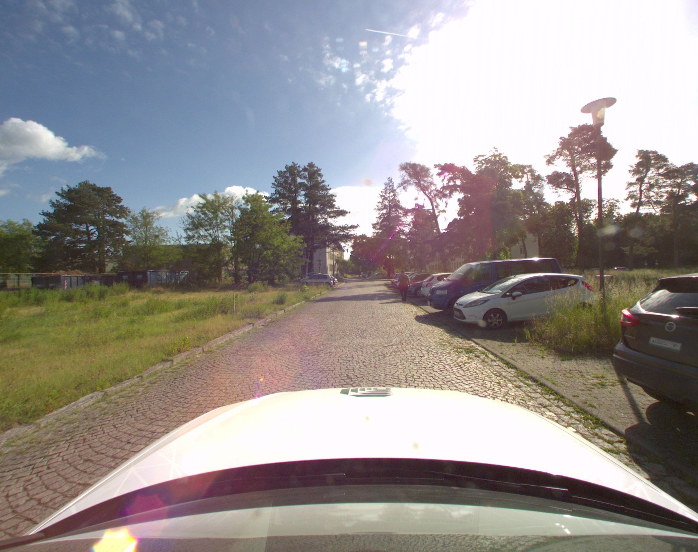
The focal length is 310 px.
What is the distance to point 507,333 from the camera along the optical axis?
7.65 metres

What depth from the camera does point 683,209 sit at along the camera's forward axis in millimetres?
43396

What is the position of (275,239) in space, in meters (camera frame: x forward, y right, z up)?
(33.62, -7.79, 3.91)

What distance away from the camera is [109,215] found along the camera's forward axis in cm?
5971

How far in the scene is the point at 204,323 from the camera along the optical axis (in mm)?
9355

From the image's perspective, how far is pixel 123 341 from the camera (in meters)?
7.52

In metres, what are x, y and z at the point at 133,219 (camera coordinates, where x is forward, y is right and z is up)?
(57.84, -38.92, 10.13)

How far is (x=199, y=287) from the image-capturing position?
30.0 meters

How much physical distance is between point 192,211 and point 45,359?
28.1m

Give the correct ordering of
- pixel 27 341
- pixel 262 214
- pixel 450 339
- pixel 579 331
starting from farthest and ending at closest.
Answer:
1. pixel 262 214
2. pixel 27 341
3. pixel 450 339
4. pixel 579 331

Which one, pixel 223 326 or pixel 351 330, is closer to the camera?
pixel 351 330

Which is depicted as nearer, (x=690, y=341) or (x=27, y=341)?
(x=690, y=341)

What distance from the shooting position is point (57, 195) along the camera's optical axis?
54.3 meters

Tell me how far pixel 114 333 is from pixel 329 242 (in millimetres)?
46274

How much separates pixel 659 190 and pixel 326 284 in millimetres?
59039

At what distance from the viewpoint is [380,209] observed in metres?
76.9

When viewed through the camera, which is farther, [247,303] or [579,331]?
[247,303]

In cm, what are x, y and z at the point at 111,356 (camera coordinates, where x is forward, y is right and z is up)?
(589, -432, -145)

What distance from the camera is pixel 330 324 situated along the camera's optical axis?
9.42 metres

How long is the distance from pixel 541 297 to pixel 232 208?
97.7ft

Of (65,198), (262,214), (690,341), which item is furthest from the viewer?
(65,198)

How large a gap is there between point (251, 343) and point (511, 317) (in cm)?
685

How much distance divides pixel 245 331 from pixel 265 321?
1836mm
